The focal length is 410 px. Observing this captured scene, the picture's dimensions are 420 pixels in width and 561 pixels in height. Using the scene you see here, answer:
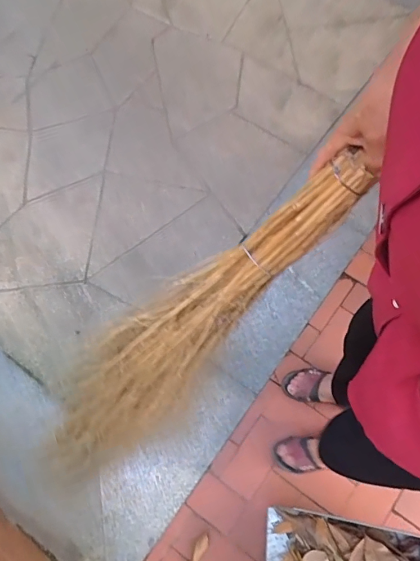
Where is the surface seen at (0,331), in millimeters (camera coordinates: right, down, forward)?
(-606, 149, 1182)

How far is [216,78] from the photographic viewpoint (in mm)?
1530

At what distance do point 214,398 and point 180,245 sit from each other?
0.474 metres

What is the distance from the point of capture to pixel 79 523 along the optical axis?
97.9 centimetres

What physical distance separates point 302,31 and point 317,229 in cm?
134.6

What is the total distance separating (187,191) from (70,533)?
102.1cm

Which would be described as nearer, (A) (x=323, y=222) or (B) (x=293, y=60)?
(A) (x=323, y=222)

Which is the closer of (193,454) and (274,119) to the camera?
(193,454)

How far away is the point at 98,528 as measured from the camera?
97.8 centimetres

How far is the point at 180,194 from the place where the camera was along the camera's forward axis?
1.354m

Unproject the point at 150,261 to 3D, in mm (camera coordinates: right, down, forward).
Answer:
(-180, -53, 1265)

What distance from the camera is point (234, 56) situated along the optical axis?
156.6 centimetres

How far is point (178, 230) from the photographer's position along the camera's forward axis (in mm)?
1308

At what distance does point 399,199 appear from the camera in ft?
0.841

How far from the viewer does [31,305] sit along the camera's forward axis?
3.934ft

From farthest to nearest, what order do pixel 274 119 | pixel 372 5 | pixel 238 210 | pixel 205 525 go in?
pixel 372 5 > pixel 274 119 > pixel 238 210 > pixel 205 525

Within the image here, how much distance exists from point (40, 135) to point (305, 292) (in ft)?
3.128

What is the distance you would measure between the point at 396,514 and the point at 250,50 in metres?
1.533

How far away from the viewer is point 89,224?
4.427 feet

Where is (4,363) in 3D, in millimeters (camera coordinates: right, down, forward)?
(-579, 236, 1140)

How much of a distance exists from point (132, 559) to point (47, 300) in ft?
2.376

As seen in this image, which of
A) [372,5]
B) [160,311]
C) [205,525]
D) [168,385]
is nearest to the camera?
[160,311]

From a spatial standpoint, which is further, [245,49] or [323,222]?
[245,49]
